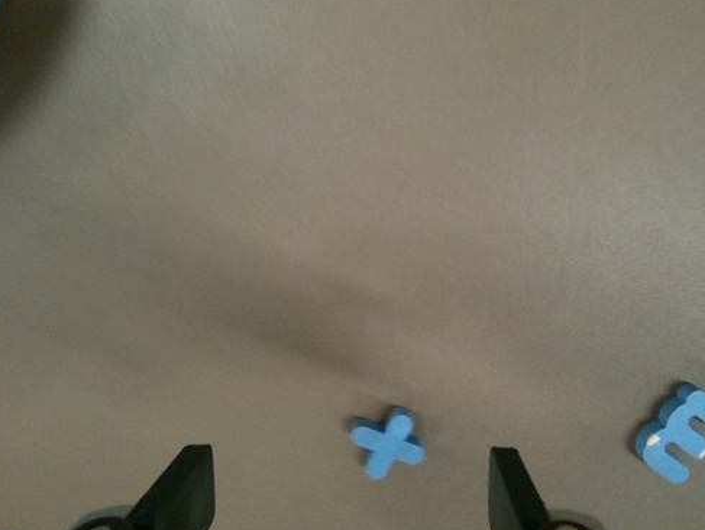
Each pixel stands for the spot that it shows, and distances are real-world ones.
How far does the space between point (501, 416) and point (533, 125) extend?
11.4cm

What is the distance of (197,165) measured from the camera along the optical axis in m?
0.210

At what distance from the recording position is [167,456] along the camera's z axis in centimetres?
23.3

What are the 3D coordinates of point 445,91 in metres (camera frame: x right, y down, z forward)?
(0.033, -0.062, 0.199)

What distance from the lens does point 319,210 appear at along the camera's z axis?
0.210 metres

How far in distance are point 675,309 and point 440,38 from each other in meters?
0.136

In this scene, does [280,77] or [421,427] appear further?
[421,427]

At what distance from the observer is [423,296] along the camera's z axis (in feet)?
0.703

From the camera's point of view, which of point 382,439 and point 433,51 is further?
point 382,439

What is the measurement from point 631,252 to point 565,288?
0.093 feet

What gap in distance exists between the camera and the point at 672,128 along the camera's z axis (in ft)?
0.646

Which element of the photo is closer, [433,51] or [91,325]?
[433,51]

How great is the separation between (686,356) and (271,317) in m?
0.164

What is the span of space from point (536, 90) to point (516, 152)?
0.023 meters

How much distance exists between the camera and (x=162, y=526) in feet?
0.398

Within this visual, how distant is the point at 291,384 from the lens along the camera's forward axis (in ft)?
0.736

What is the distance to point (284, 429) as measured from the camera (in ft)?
0.749

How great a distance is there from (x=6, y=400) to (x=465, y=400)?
185 millimetres

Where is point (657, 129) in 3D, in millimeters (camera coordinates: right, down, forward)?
(111, -49, 197)

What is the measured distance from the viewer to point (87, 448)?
23.4cm

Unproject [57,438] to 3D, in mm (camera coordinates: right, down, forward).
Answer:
(-121, 71, 234)
